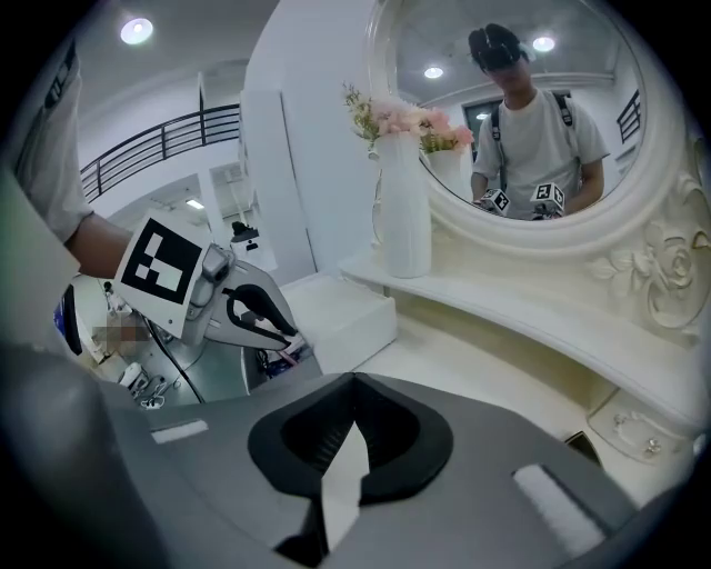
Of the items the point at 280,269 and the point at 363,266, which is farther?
the point at 280,269

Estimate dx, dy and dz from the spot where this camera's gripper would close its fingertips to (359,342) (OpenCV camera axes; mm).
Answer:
(16, 24, 124)

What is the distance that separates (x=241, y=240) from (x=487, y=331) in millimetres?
2430

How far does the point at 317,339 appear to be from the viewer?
0.20 meters

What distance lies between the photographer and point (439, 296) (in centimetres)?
23.1

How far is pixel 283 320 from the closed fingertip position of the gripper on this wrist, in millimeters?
124

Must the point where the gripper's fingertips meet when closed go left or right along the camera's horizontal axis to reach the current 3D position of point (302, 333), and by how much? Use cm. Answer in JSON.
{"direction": "left", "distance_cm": 6.6}

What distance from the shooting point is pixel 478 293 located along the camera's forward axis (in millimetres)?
209

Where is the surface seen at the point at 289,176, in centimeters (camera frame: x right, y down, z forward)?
(-36.1, -63.7, 81.3)

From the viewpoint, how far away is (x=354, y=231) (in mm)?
600

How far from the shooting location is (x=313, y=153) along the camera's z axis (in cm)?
61.7

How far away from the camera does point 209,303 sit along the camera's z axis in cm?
13.5

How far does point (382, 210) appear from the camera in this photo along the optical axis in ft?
0.91

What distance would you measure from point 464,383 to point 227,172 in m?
3.98

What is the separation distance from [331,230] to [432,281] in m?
0.59

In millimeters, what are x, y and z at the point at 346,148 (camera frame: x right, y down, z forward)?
(-23, -457, 453)

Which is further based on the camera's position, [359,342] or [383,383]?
[359,342]

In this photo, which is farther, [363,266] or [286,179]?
[286,179]

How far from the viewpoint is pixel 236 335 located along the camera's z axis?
0.15 m

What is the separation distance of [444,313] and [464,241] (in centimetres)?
14.6

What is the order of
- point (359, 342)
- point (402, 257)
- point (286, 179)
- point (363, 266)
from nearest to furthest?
1. point (359, 342)
2. point (402, 257)
3. point (363, 266)
4. point (286, 179)

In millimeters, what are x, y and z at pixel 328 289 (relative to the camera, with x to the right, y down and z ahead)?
(-52, 2, 349)

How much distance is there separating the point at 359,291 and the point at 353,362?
12.8cm

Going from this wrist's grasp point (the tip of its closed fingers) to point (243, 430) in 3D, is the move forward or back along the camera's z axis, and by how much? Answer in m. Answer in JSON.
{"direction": "back", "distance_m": 0.066}

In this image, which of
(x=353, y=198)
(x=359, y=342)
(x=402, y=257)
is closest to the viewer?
(x=359, y=342)

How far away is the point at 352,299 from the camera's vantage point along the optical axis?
289 mm

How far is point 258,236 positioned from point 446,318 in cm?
227.0
